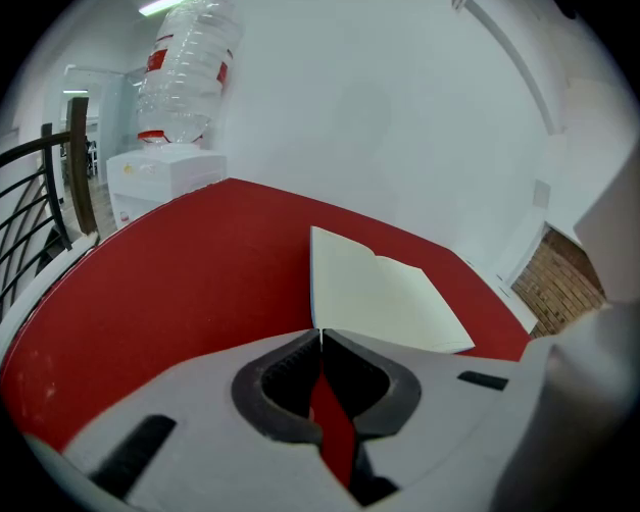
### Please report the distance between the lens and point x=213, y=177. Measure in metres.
approximately 0.416 metres

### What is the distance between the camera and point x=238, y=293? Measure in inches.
approximately 6.0 inches

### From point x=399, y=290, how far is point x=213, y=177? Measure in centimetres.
approximately 59.7 centimetres

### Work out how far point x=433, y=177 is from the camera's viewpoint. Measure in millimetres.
approximately 540 millimetres

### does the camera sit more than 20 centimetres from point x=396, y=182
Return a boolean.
true

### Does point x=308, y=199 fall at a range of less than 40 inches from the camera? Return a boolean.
true

